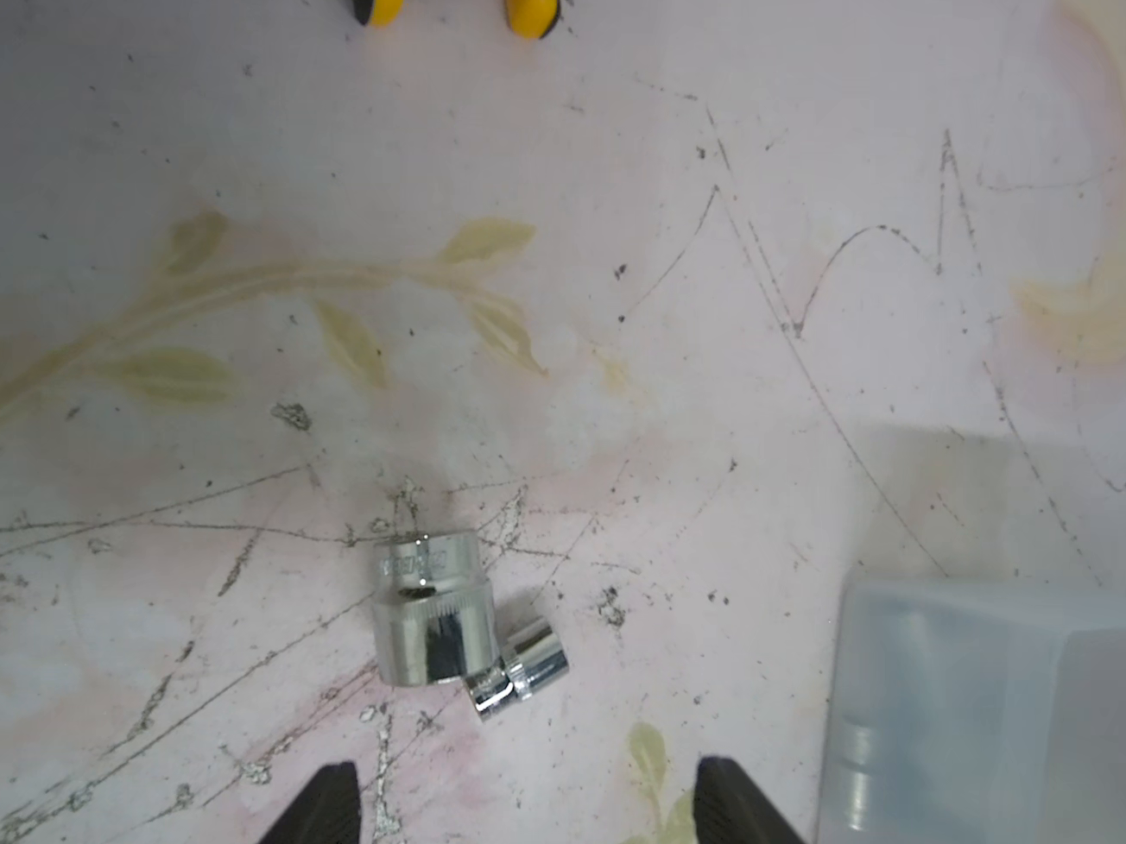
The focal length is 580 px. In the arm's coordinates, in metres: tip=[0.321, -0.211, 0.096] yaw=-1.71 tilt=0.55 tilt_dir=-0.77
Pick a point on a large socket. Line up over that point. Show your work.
Large socket: pixel (421, 622)
Where the gripper would land: (460, 686)
Error right in the image ≈ -0.009 m
Error up in the image ≈ 0.015 m
Image right, in the arm's axes = (cos(yaw), sin(yaw)) = (cos(-1.71), sin(-1.71)) = (-0.139, -0.990)
Image up, in the arm's axes = (-sin(yaw), cos(yaw)) = (0.990, -0.139)
Move = error right · image right + error up · image up = -0.009 · (-0.139, -0.990) + 0.015 · (0.990, -0.139) = (0.016, 0.007) m
Target = tip + move = (0.321, -0.211) + (0.016, 0.007) = (0.337, -0.204) m
Length of the move = √(0.016² + 0.007²) = 0.017 m
Lined up before moving (within 0.02 m)? 0.017 < 0.02, so yes
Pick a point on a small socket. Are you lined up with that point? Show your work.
Small socket: pixel (521, 670)
Where the gripper would land: (460, 686)
Error right in the image ≈ 0.021 m
Error up in the image ≈ -0.005 m, ignoring height (the point only appears above the landing spot because of the viewpoint)
Image right, in the arm's axes = (cos(yaw), sin(yaw)) = (cos(-1.71), sin(-1.71)) = (-0.139, -0.990)
Image up, in the arm's axes = (-sin(yaw), cos(yaw)) = (0.990, -0.139)
Move = error right · image right + error up · image up = 0.021 · (-0.139, -0.990) + (-0.005) · (0.990, -0.139) = (-0.008, -0.020) m
Target = tip + move = (0.321, -0.211) + (-0.008, -0.020) = (0.313, -0.231) m
Length of the move = √((-0.008)² + (-0.020)²) = 0.022 m
Lined up (within 0.02 m)? 0.022 ≥ 0.02, so no
